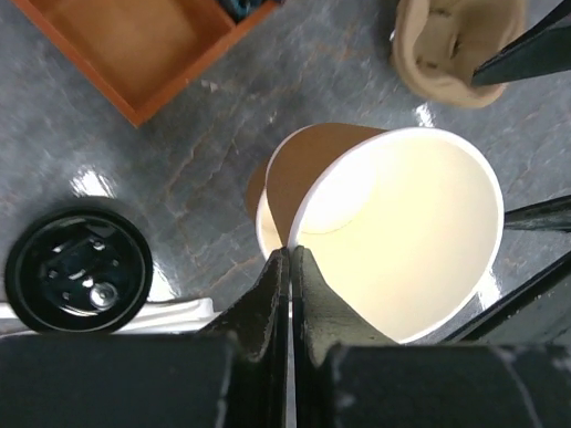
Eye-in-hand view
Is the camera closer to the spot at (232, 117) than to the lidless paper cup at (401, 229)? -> no
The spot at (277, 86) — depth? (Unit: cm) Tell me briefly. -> Looking through the camera, the spot at (277, 86) is about 33.7 centimetres away.
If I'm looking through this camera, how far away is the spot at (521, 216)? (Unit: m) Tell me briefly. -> The camera sees the spot at (521, 216) at a depth of 0.201 metres.
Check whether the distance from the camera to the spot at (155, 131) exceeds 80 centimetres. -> no
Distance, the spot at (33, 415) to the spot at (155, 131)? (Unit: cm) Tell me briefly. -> The spot at (33, 415) and the spot at (155, 131) are 30.5 centimetres apart.
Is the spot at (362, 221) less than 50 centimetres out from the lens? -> yes
